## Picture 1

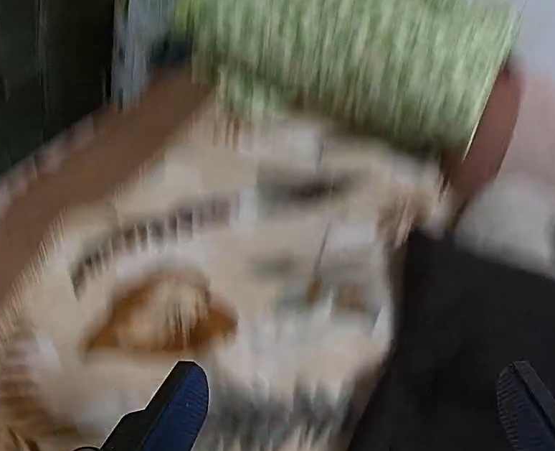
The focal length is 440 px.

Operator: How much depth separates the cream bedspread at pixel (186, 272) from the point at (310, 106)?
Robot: approximately 0.242 metres
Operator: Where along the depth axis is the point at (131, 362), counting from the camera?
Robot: approximately 0.353 metres
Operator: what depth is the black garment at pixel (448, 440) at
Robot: approximately 0.298 metres
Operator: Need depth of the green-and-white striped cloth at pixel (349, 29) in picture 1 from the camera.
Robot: approximately 0.604 metres
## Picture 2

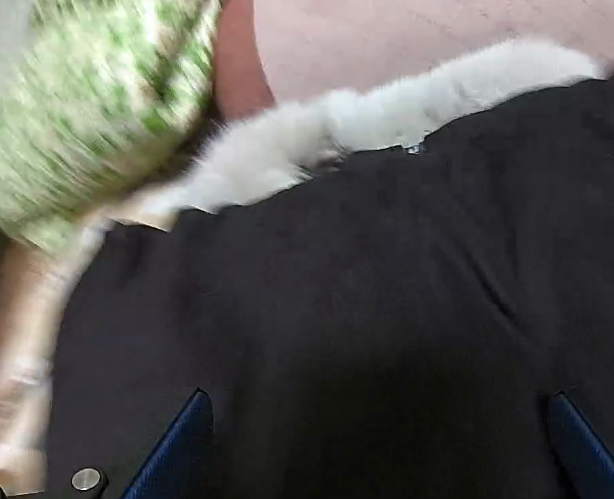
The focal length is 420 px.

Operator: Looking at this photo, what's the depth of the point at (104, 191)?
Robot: approximately 0.511 metres
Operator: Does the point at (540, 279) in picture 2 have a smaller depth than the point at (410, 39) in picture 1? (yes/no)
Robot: yes
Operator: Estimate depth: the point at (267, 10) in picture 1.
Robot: approximately 0.640 metres
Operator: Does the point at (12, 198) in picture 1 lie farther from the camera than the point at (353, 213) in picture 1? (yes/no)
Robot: no
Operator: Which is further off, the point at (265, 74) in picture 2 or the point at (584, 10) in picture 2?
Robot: the point at (265, 74) in picture 2
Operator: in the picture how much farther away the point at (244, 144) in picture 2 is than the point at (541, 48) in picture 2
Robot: approximately 0.094 metres
